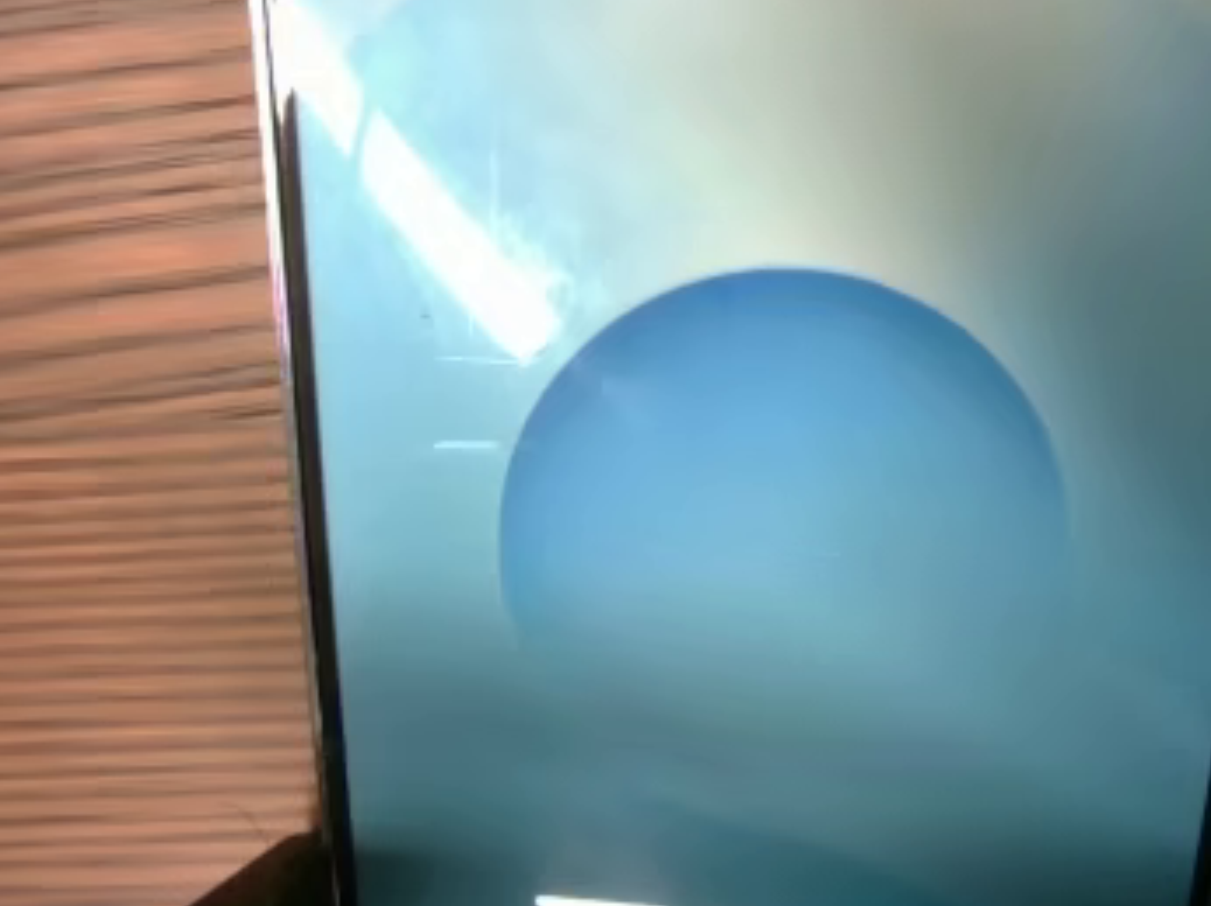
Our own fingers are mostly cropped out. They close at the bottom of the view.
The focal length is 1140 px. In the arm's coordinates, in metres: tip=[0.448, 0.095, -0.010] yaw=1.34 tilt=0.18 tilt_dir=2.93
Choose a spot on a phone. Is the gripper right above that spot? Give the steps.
Phone: pixel (806, 176)
Spot straight below the gripper: (762, 901)
Gap right in the picture ≈ 0.003 m
Gap up in the picture ≈ 0.059 m
Picture right, in the arm's axes = (cos(yaw), sin(yaw)) = (cos(1.34), sin(1.34)) = (0.229, 0.973)
Picture up, in the arm's axes = (-sin(yaw), cos(yaw)) = (-0.973, 0.229)
Move = gap right × picture right + gap up × picture up = 0.003 × (0.229, 0.973) + 0.059 × (-0.973, 0.229) = (-0.057, 0.016) m
New position = tip + move = (0.448, 0.095) + (-0.057, 0.016) = (0.391, 0.111) m
Length of the move = √((-0.057)² + 0.016²) = 0.059 m
Lined up (within 0.02 m)? 0.059 ≥ 0.02, so no
